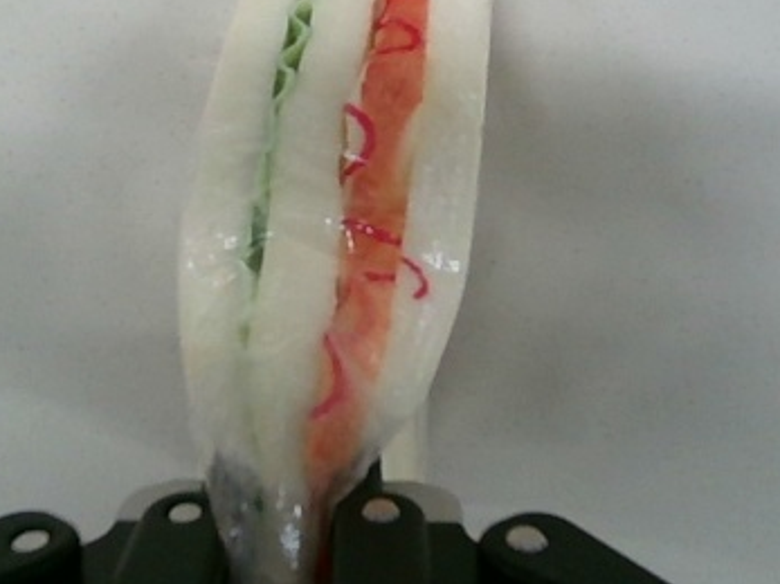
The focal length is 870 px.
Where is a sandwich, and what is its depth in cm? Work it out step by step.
Position in the image: (336, 232)
Edges: (183, 229), (469, 262)
Apparent span = √((469 - 183)² + (262 - 229)²) = 288 px
Actual span ≈ 4.7 cm
Distance = focal length · actual span / apparent span = 870 · 4.7 / 288 = 14.2 cm
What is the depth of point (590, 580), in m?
0.101
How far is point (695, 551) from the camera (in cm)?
23.4
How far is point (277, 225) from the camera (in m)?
0.139
